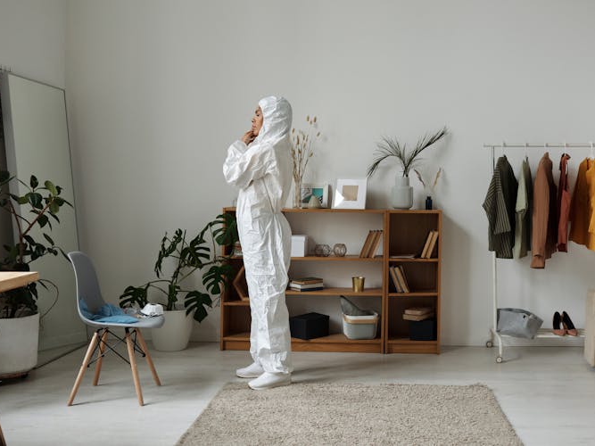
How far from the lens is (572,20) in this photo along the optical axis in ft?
14.8

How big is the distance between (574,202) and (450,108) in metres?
1.14

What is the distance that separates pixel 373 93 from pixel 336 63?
361 mm

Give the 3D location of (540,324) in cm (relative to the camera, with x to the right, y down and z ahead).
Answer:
(173, 72, 432)

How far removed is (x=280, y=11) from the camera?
4.70 meters

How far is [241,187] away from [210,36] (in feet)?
5.81

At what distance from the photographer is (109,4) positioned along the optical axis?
15.7 feet

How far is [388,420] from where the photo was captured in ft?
9.81

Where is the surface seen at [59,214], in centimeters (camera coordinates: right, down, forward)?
(-177, -6, 457)

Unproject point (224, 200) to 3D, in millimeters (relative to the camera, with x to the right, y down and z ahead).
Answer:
(-571, -178, 4792)

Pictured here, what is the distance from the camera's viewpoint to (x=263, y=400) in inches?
131

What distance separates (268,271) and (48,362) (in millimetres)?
1771

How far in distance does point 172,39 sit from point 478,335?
10.8ft

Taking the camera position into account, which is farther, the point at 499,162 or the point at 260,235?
the point at 499,162

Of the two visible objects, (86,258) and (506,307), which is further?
(506,307)

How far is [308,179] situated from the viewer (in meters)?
4.73

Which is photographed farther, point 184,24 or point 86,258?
point 184,24

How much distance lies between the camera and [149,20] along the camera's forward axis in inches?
188

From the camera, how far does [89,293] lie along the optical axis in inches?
137

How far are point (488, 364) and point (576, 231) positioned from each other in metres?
1.16

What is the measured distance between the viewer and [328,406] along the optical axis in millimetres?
3209
